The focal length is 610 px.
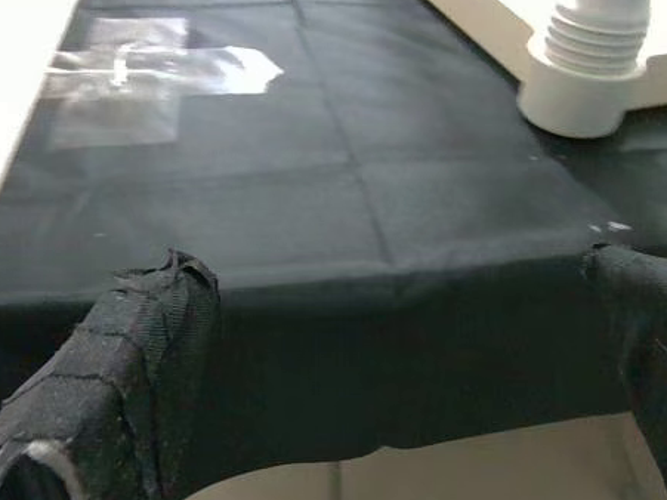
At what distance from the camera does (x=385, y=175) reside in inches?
10.67

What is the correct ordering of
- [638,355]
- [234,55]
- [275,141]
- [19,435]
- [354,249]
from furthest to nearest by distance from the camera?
[234,55] → [275,141] → [354,249] → [638,355] → [19,435]

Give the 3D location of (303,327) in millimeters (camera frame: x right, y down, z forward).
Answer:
(-10, 27, 214)

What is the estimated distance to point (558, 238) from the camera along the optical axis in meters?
0.25

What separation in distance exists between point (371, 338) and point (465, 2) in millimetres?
278

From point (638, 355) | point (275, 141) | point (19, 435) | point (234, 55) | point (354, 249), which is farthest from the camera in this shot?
point (234, 55)

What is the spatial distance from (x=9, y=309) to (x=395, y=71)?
9.48 inches

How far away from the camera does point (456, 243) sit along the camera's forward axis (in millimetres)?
241

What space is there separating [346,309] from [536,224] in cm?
9.6

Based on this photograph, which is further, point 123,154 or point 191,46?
point 191,46

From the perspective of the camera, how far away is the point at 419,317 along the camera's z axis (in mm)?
222

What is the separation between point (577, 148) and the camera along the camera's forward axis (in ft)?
0.99

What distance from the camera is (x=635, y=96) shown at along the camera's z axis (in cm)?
31.6

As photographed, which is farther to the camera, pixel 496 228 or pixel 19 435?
pixel 496 228

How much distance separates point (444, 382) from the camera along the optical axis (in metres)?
0.24

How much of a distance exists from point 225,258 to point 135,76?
15.6 centimetres

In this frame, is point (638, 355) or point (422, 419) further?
point (422, 419)

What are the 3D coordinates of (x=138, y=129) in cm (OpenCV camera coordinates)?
(-9.1, -5.7, 28.6)

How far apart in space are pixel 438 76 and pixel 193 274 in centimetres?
29.2

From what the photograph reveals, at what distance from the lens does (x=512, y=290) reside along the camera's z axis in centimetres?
22.6

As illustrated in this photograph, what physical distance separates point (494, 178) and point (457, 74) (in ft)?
0.36

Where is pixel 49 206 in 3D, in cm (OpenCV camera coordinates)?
(-11.2, -1.7, 24.5)

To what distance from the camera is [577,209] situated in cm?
26.4
